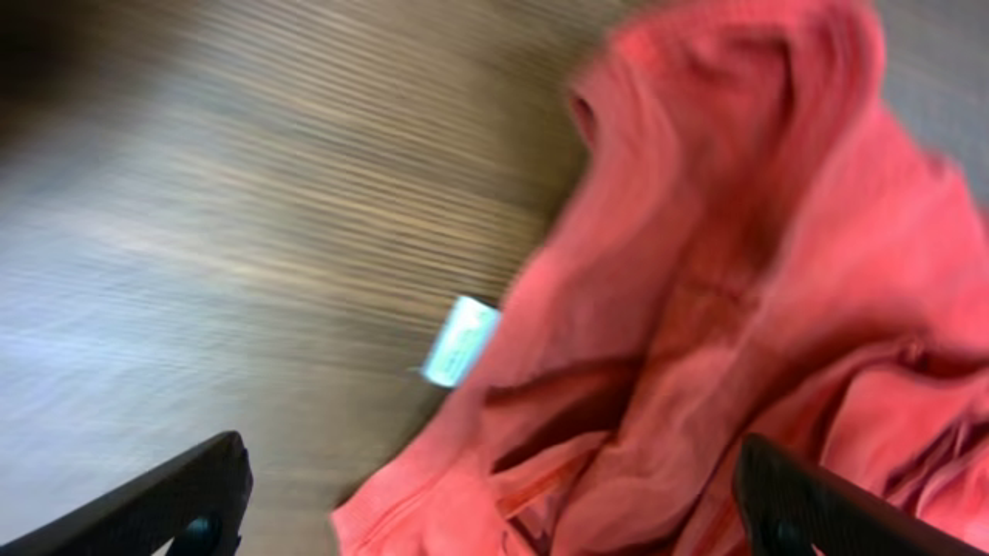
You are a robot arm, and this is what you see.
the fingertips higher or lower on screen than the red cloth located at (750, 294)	lower
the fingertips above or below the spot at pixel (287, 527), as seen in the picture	above
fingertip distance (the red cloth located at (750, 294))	12.2 cm
